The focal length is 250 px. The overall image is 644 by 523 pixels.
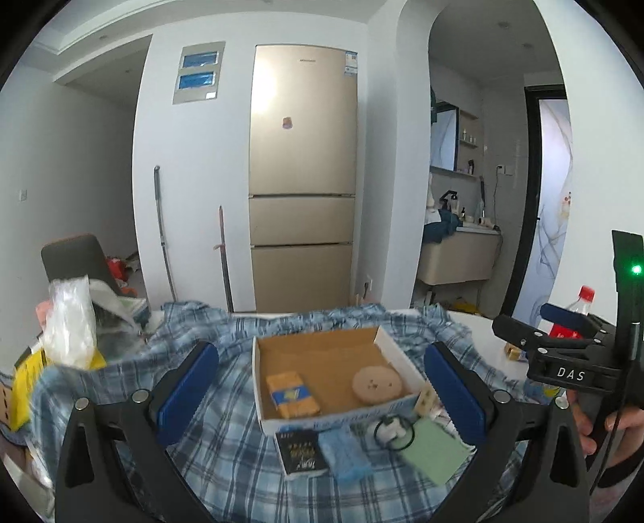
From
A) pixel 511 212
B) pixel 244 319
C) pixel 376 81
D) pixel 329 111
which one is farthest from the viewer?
pixel 511 212

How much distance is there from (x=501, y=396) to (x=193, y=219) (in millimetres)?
1777

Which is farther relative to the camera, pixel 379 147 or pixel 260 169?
pixel 379 147

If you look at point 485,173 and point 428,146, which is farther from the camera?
point 485,173

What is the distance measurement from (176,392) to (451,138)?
7.615ft

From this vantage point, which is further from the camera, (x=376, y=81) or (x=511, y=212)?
(x=511, y=212)

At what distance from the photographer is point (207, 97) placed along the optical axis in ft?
4.01

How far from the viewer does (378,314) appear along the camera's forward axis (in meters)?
0.58

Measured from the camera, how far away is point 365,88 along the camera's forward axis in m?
1.43

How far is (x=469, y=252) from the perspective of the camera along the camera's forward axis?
1535mm

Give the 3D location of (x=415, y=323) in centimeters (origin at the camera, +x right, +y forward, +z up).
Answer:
(20.1, 50.1, -11.2)

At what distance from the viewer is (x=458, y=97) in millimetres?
1516

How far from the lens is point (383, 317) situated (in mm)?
539

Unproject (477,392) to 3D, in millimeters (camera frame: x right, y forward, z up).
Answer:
(53, 65, -42)

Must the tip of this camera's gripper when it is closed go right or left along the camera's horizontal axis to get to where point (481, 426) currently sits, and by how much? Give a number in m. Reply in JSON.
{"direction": "right", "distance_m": 0.049}

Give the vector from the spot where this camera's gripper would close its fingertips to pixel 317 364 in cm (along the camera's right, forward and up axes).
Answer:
(-0.7, 28.0, -12.8)

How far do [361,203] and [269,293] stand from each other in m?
0.95

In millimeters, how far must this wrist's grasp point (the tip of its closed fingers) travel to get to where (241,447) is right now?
239

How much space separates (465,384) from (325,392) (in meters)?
0.32

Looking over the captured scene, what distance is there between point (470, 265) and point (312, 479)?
5.890 feet

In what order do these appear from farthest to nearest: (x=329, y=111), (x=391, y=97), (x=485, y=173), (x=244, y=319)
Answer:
(x=485, y=173) → (x=391, y=97) → (x=329, y=111) → (x=244, y=319)

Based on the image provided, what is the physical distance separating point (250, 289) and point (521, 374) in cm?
172.0

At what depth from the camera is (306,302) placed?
1.35m

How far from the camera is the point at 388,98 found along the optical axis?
119.9 cm

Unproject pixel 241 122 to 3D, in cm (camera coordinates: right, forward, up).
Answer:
(-53.1, 135.3, 97.7)

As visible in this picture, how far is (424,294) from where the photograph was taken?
6.810 ft

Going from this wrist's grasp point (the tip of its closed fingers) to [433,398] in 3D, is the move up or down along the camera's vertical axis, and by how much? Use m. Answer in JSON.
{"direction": "down", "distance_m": 0.131}
